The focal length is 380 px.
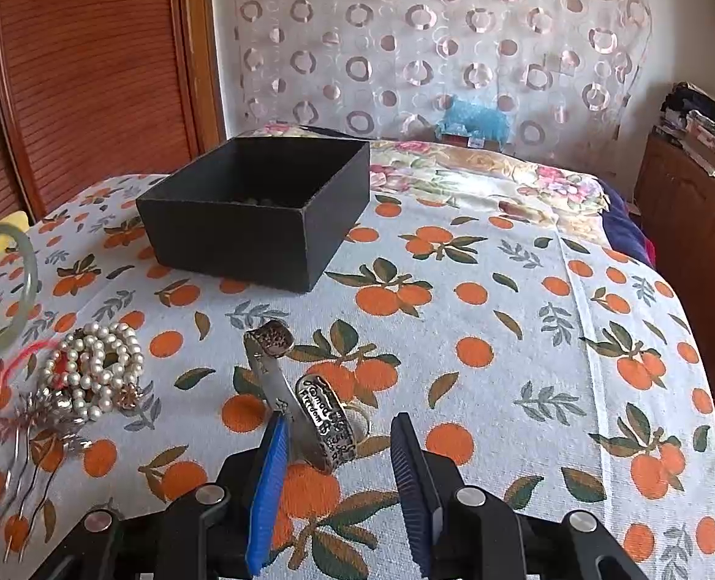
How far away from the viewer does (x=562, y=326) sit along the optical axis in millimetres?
205

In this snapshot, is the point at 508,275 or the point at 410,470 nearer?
the point at 410,470

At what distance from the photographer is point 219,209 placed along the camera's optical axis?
203mm

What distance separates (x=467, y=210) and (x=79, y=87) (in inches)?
42.61

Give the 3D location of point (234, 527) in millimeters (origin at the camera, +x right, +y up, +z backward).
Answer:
(-25, -49, -64)

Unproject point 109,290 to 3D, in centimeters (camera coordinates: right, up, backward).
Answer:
(-18.1, 0.4, -23.4)

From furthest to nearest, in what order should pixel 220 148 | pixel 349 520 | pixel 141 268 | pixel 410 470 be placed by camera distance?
pixel 220 148 > pixel 141 268 > pixel 349 520 > pixel 410 470

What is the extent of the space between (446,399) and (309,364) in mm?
69

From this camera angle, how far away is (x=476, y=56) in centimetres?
162.4

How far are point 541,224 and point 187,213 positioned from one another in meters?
0.93

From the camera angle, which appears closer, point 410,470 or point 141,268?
point 410,470

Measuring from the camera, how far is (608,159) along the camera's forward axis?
5.361 feet

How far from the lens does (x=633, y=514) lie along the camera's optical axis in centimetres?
11.2

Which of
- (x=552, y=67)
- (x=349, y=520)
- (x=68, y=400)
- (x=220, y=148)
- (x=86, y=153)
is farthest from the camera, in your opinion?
(x=552, y=67)

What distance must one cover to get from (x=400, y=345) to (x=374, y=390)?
31mm

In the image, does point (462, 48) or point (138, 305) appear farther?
point (462, 48)

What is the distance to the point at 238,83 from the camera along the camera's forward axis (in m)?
2.02

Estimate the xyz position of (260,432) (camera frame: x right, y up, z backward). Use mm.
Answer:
(-42, -62, -153)

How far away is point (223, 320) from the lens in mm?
209

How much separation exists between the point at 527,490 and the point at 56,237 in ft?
1.51

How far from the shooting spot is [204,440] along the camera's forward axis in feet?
0.49

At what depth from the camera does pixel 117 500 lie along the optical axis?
0.12 metres

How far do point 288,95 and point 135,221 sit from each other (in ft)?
6.65
